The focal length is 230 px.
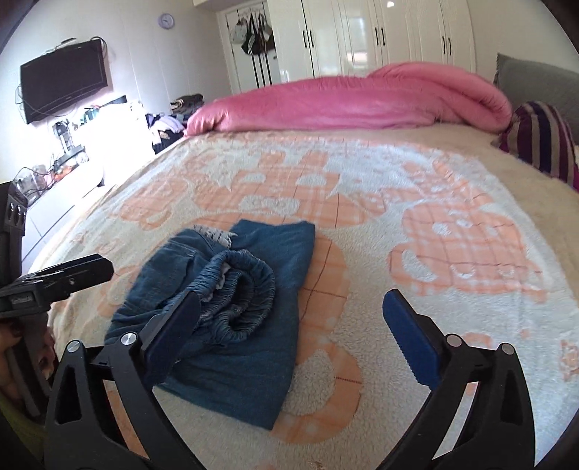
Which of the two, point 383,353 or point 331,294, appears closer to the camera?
point 383,353

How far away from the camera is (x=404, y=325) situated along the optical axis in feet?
0.269

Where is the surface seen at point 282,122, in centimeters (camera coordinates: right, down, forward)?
(-2.6, -41.1, 75.6)

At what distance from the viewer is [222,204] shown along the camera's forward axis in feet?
1.288

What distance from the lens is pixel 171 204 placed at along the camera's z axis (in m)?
0.424

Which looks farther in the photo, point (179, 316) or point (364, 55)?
point (364, 55)

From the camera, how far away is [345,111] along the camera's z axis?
69.1 centimetres

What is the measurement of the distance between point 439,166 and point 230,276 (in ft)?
1.538

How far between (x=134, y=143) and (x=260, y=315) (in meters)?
1.749

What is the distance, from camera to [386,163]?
441mm

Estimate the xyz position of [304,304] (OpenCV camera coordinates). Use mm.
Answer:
(15, 69, 218)

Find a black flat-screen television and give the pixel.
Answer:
(64, 85)

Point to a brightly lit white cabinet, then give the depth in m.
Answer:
(106, 136), 1.057 m

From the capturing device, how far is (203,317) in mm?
160

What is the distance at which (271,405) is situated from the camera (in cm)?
13.3

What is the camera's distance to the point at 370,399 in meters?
0.132

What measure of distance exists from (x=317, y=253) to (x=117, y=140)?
1.672 m

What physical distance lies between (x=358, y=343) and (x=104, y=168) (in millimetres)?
1675

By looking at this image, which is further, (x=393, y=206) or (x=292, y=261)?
(x=393, y=206)

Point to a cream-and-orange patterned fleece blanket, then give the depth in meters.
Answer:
[419,180], 0.369 meters
